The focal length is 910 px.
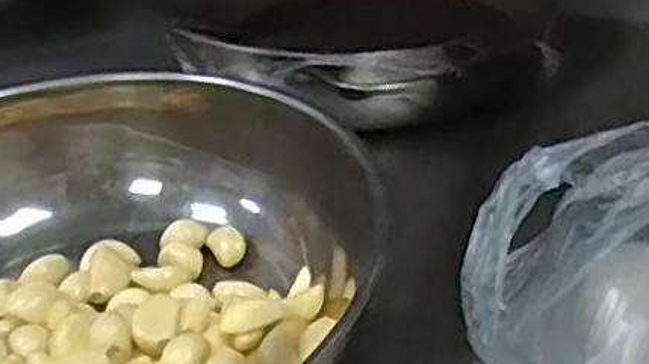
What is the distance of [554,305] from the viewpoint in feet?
1.436

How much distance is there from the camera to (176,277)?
506 millimetres

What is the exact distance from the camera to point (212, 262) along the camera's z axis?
0.538 metres

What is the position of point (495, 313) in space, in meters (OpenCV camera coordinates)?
(0.081, 0.063, 0.424)

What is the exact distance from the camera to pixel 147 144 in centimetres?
50.7

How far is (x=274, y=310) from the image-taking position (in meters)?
0.450

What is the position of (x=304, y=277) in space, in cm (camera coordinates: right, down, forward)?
(-1.0, 5.2, 49.7)

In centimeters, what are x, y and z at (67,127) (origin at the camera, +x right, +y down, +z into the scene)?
(-14.8, -3.1, 54.2)

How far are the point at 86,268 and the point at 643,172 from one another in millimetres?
309

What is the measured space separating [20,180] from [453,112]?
29.1 centimetres

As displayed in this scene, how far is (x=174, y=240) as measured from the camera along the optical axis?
0.539m

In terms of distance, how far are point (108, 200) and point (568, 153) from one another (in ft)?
0.957

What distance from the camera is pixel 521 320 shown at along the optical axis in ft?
1.443

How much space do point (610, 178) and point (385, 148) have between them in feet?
0.727

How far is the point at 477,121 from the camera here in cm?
65.3

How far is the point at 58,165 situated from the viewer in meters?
0.559
